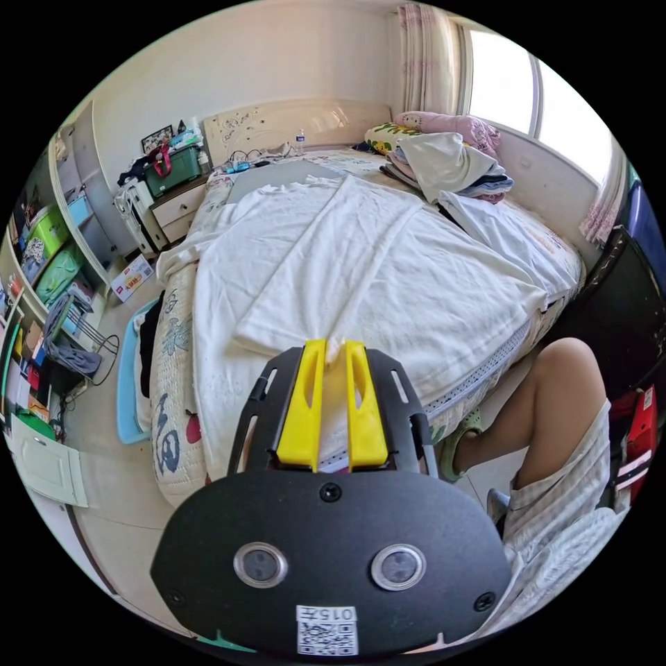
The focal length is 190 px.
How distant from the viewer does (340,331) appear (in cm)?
18.3

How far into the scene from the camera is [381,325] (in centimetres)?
19.2

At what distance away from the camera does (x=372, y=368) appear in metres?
0.10

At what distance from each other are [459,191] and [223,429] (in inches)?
27.34

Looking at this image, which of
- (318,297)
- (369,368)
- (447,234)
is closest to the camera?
(369,368)

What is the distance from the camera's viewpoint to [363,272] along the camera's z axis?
0.767 ft

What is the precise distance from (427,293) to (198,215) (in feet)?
2.68

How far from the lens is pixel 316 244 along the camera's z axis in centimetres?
27.3

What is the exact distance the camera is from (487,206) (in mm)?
359

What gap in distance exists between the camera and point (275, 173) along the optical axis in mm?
682

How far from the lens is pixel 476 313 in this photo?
0.664 feet

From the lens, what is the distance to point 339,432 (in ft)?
0.48

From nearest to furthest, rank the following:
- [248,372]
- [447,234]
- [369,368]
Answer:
[369,368]
[248,372]
[447,234]

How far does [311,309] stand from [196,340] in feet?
0.44

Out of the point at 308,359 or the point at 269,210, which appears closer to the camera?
the point at 308,359

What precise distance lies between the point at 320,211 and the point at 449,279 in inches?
11.44

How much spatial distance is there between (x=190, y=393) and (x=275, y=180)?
31.62 inches

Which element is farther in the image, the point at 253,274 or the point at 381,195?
the point at 381,195

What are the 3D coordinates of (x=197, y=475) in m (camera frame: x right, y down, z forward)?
(-0.125, 0.122, 0.122)

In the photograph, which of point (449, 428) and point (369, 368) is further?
point (449, 428)

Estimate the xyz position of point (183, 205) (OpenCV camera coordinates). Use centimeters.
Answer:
(-108.5, -95.2, 91.5)

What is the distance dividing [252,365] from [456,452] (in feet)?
2.05

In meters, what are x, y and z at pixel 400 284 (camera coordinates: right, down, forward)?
(0.077, -0.067, 0.222)
